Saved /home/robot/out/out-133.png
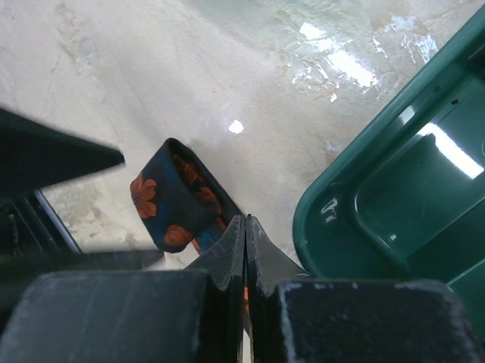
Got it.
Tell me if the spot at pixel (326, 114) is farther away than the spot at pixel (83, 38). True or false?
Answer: False.
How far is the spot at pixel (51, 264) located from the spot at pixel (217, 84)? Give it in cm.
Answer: 17.3
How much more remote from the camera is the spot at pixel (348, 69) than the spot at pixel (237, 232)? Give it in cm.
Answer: 7.1
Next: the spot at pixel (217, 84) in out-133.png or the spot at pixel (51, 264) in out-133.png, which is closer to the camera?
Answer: spot at pixel (51, 264) in out-133.png
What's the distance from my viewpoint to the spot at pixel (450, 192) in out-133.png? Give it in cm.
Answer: 17.1
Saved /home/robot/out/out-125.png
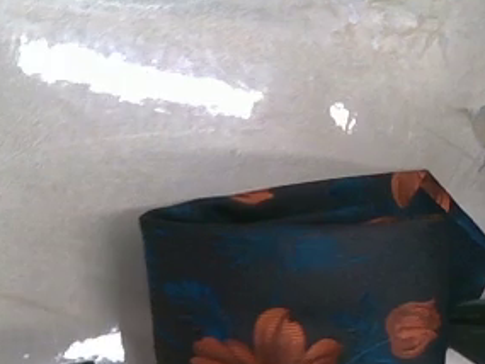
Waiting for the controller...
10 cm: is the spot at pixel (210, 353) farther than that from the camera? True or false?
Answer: True.
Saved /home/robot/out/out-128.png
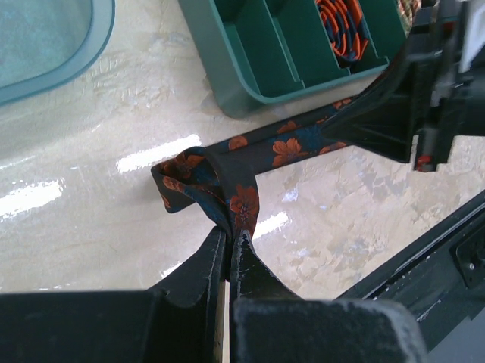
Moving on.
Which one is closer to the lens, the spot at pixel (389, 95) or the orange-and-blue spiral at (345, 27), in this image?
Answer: spot at pixel (389, 95)
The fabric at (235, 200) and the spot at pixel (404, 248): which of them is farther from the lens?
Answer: spot at pixel (404, 248)
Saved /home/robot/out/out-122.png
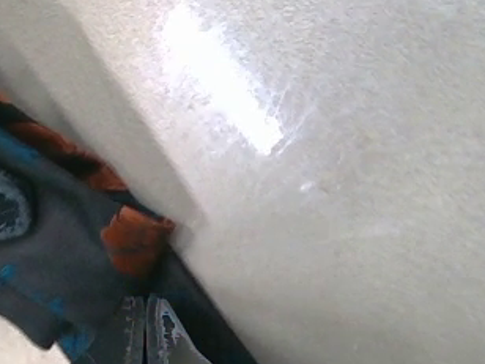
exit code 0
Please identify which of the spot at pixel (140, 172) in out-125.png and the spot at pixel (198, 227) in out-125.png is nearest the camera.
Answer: spot at pixel (198, 227) in out-125.png
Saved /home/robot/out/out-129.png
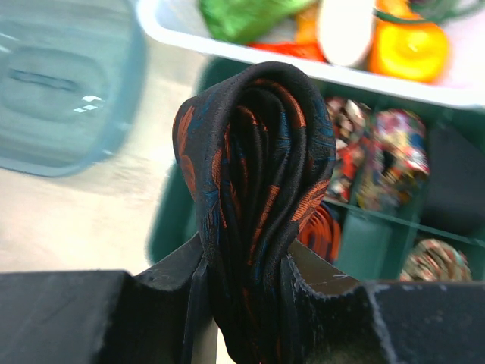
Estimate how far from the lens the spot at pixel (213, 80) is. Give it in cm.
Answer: 32.1
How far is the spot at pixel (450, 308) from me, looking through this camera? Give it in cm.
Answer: 3.1
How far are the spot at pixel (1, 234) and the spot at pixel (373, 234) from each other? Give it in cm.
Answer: 48.7
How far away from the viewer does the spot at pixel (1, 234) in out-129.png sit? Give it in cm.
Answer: 41.3
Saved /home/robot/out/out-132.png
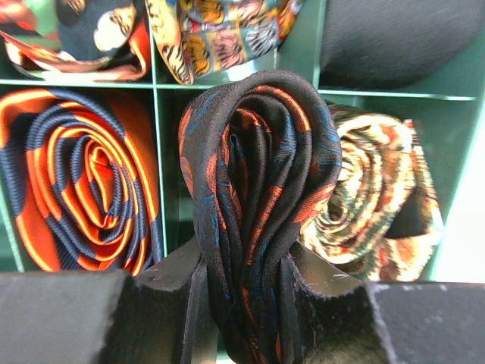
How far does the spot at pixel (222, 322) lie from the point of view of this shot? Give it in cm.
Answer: 9.4
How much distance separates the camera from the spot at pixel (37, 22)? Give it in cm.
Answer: 8.6
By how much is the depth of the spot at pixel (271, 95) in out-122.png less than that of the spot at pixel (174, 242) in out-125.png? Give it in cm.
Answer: 3.4
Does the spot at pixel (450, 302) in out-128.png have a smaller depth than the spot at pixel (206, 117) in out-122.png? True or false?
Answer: False.
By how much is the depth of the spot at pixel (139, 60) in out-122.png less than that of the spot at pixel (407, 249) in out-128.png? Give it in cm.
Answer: 25.7
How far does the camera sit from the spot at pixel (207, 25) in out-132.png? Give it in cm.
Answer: 14.6
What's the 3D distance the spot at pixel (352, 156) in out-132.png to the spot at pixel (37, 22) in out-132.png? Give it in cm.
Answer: 13.4
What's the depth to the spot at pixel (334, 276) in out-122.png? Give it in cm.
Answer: 14.5
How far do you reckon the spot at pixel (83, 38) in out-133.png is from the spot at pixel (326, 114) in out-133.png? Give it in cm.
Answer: 26.2
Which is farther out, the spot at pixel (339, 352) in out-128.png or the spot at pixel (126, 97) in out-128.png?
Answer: spot at pixel (126, 97) in out-128.png
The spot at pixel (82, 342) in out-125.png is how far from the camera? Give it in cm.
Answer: 20.7
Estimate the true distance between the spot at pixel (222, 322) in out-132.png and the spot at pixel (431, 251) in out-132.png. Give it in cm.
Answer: 9.7
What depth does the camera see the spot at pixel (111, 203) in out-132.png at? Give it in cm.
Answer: 14.8
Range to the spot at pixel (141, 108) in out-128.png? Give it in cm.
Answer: 29.1
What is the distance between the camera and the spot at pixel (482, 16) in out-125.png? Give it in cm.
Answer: 25.9
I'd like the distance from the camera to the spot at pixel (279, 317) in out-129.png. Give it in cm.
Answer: 9.6
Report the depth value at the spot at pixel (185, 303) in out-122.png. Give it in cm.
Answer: 15.6
